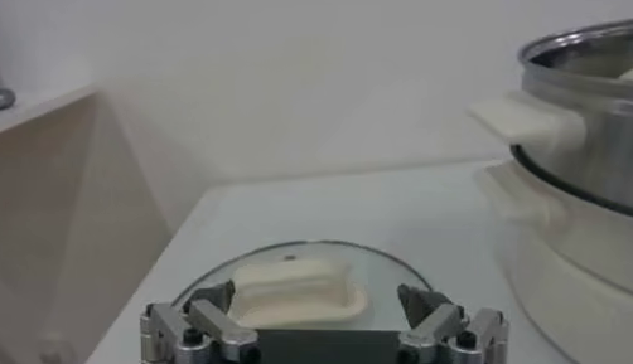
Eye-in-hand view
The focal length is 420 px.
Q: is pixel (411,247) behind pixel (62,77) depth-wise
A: No
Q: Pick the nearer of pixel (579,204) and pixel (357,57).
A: Pixel (579,204)
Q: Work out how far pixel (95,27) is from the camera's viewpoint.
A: Approximately 645 mm
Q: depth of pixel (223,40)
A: Approximately 637 mm
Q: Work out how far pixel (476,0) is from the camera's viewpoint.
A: Approximately 586 mm
